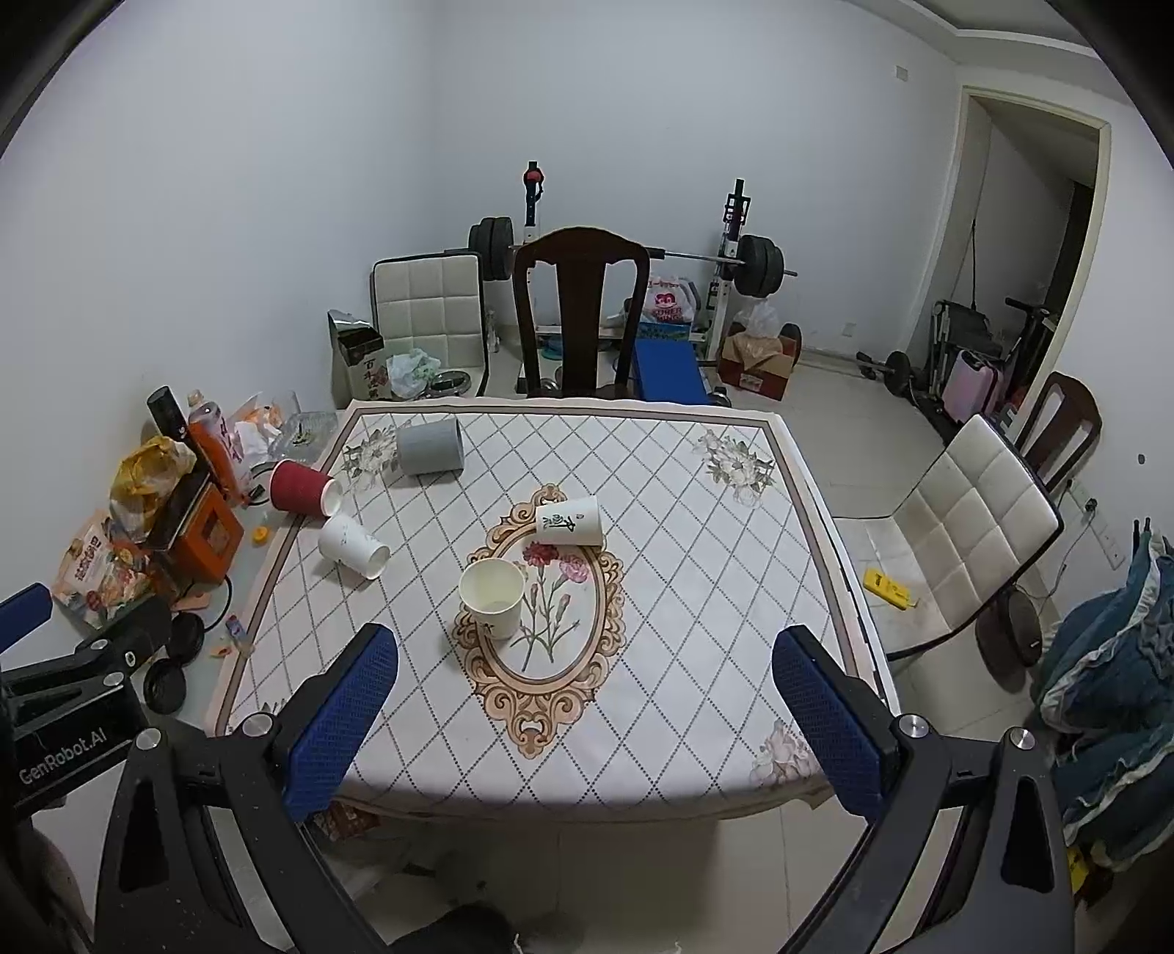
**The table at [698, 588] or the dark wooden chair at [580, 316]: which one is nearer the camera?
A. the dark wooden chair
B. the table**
B

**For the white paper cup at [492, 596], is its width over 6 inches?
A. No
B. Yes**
A

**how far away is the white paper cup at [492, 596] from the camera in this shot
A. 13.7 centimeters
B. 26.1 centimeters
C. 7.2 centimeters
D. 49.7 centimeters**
D

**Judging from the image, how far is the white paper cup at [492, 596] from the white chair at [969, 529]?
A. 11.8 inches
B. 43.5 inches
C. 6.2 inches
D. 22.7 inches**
B

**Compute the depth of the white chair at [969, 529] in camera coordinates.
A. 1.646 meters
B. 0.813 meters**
B

